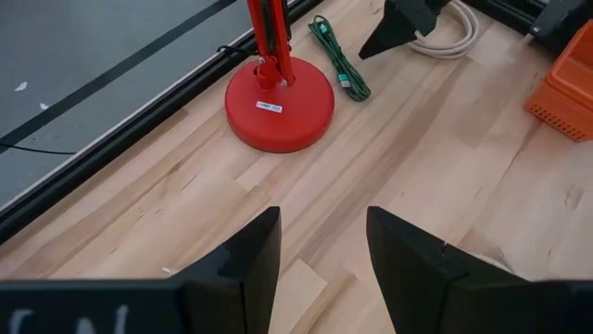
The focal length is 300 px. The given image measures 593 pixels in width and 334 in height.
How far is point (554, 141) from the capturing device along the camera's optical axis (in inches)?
16.69

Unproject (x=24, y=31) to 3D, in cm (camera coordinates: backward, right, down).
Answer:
(-159.4, -146.8, -74.3)

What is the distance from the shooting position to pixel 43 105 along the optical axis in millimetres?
1409

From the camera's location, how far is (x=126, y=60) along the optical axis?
61.28 inches

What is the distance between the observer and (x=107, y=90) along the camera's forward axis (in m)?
1.468

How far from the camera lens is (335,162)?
0.389 meters

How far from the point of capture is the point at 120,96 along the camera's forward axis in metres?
1.456

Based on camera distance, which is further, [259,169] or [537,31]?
[537,31]

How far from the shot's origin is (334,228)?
0.352m

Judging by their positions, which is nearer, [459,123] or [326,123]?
[326,123]

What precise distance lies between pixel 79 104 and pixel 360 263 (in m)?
1.617

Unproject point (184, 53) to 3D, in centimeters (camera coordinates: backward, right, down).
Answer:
(-160.0, -61.1, -62.4)

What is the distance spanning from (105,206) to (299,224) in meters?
0.228

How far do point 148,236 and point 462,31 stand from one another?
0.577 meters

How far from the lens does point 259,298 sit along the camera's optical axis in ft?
0.243

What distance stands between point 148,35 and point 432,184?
1775 mm

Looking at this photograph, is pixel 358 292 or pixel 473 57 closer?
pixel 358 292
